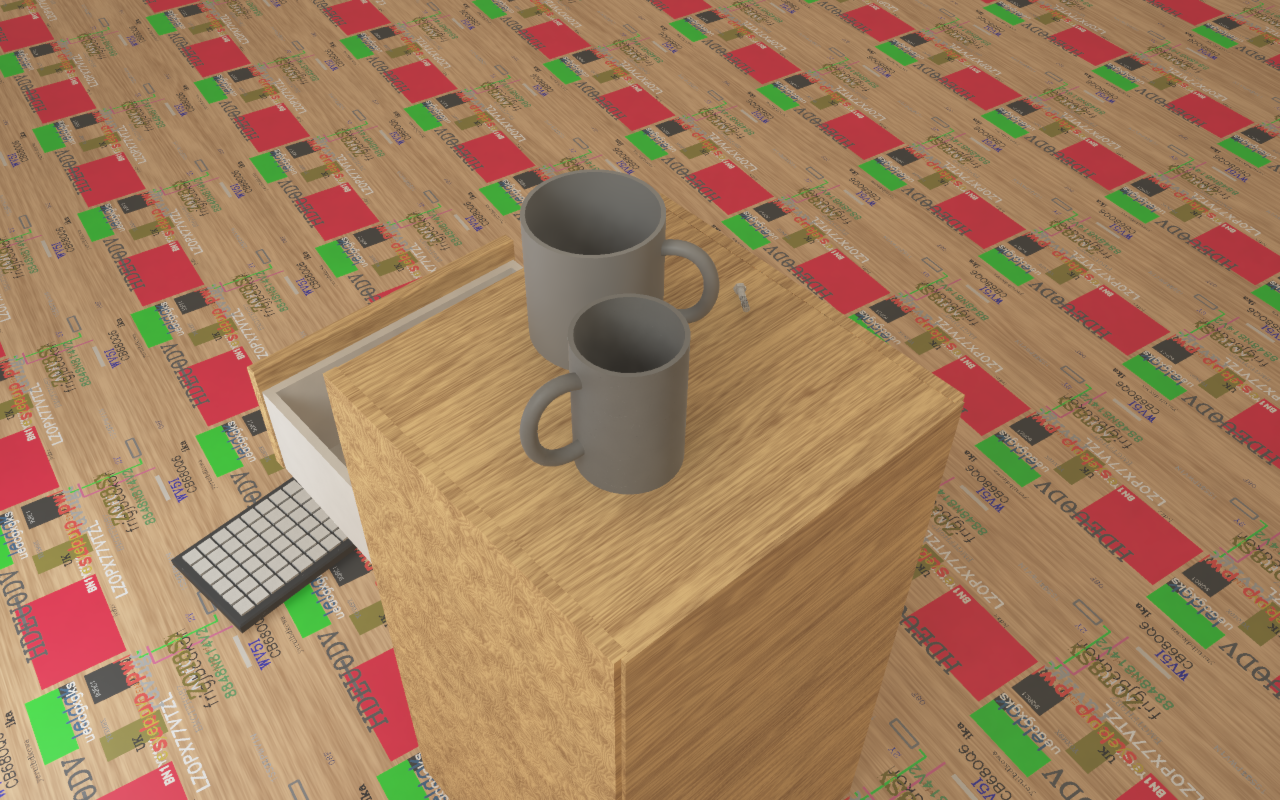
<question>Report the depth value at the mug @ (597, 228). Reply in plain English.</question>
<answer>It's roughly 79.1 centimetres from the lens.</answer>
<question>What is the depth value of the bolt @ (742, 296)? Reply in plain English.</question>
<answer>Around 81.1 centimetres.</answer>
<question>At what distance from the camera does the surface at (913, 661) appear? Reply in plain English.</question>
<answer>The camera is 123.7 centimetres from the surface at (913, 661).</answer>
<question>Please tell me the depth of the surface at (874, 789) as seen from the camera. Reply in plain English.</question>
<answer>Roughly 113.8 centimetres.</answer>
